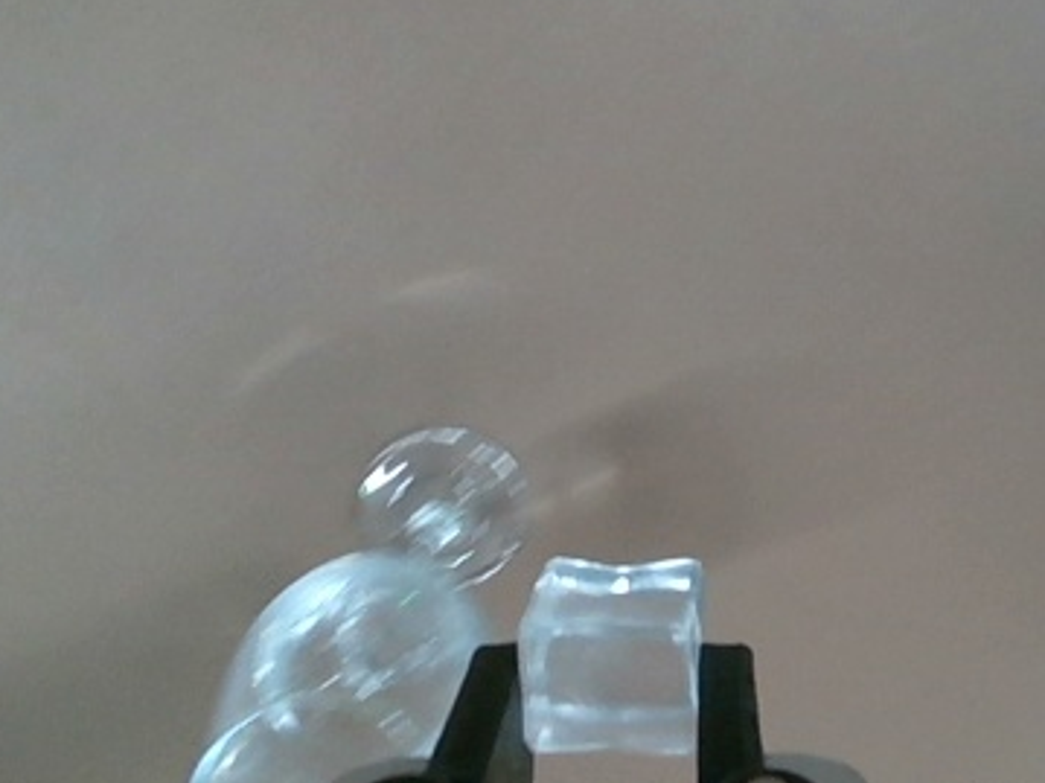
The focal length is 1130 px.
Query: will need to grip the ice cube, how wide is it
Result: 0.9 inches
